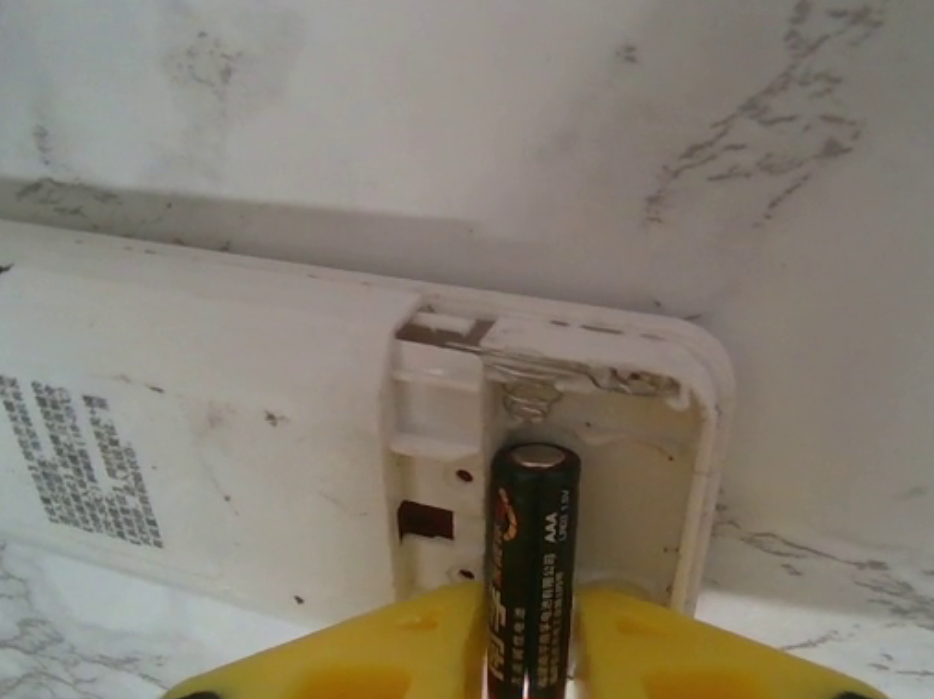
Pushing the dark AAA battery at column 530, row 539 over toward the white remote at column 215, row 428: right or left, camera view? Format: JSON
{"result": "left"}
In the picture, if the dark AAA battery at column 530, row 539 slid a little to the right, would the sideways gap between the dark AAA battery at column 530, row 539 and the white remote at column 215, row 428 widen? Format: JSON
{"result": "yes"}
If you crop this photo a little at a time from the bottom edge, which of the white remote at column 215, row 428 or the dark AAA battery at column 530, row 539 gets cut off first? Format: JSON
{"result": "the dark AAA battery"}
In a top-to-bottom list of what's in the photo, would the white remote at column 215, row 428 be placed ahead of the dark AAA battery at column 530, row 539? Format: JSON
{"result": "yes"}
